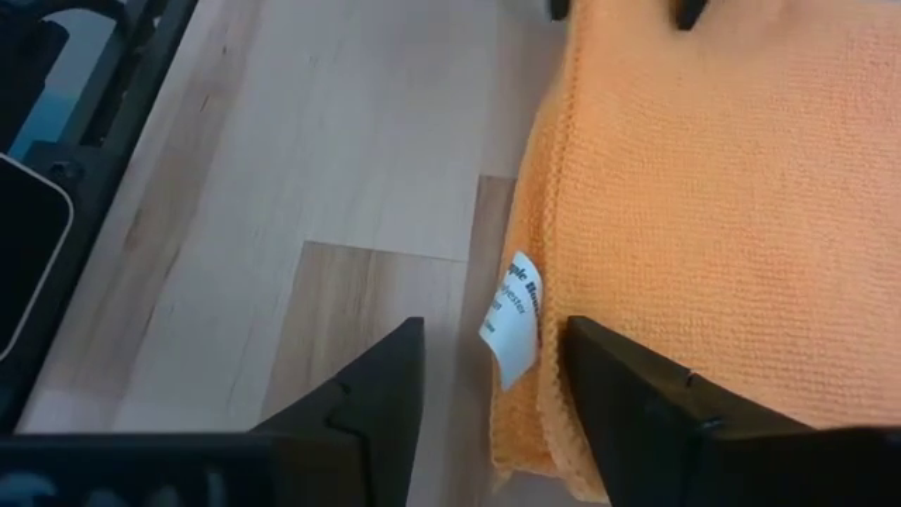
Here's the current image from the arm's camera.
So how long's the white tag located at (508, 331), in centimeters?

2.9cm, roughly.

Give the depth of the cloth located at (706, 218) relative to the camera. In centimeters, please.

It's about 11.5cm away.

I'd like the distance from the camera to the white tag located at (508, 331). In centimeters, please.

Around 9.6cm.

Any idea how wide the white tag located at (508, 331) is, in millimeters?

My estimate is 11mm.

